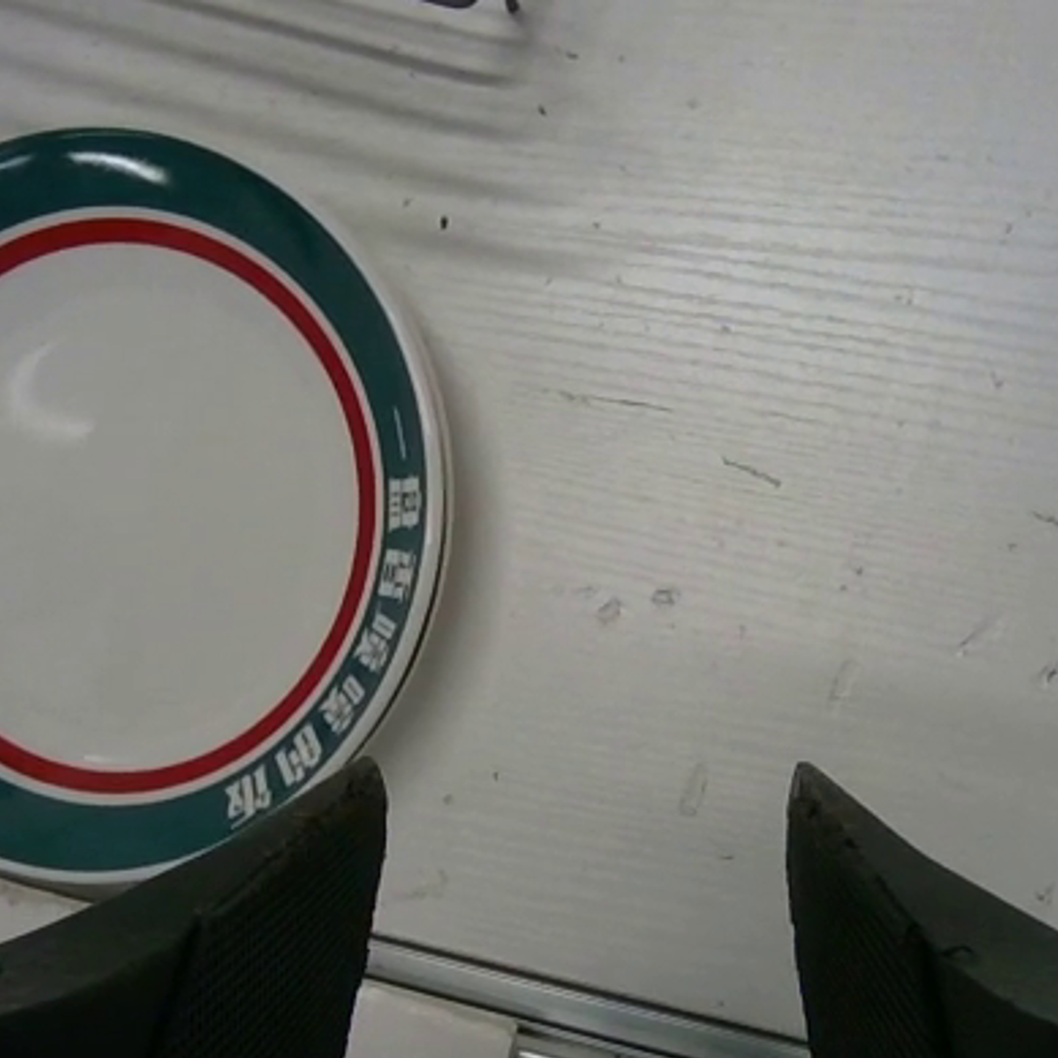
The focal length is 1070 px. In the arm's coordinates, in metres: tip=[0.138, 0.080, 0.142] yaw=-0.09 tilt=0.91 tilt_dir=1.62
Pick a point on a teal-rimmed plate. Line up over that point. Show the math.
Teal-rimmed plate: pixel (110, 518)
Spot straight below the gripper: (690, 737)
Gap right in the image ≈ -0.166 m
Gap up in the image ≈ 0.060 m
Image right, in the arm's axes = (cos(yaw), sin(yaw)) = (cos(-0.09), sin(-0.09)) = (0.996, -0.090)
Image up, in the arm's axes = (-sin(yaw), cos(yaw)) = (0.090, 0.996)
Move = gap right × image right + gap up × image up = -0.166 × (0.996, -0.090) + 0.060 × (0.090, 0.996) = (-0.160, 0.075) m
New position = tip + move = (0.138, 0.080) + (-0.160, 0.075) = (-0.022, 0.155) m
Distance to move = √((-0.160)² + 0.075²) = 0.177 m
Lined up already (within 0.02 m)? 0.177 ≥ 0.02, so no
